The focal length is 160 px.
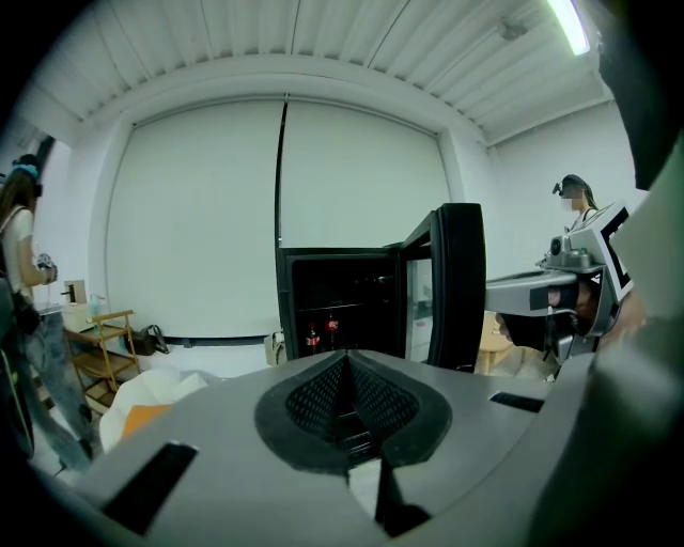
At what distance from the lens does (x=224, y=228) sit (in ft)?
3.183

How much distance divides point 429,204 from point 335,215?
100.4 cm

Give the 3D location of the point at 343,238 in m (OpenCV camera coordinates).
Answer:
(-0.002, -0.269, 1.248)

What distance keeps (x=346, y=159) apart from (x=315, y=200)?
0.480 m

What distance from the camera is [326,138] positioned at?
1.161 meters

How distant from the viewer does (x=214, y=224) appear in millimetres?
943

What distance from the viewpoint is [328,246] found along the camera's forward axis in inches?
48.13

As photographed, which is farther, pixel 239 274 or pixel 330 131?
pixel 330 131

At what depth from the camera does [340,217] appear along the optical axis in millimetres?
1232

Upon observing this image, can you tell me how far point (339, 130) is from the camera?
3.897 ft

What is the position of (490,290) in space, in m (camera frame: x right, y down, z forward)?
(0.143, 0.017, 0.126)

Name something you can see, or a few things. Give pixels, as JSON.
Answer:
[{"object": "door", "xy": [457, 285]}]

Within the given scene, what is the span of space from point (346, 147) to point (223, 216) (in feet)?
3.786

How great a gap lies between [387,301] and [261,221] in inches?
39.76

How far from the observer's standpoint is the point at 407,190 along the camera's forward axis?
4.575 feet

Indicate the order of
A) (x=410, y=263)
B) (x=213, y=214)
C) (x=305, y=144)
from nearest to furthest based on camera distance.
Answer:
(x=410, y=263) < (x=213, y=214) < (x=305, y=144)

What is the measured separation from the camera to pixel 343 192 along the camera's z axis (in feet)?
4.030
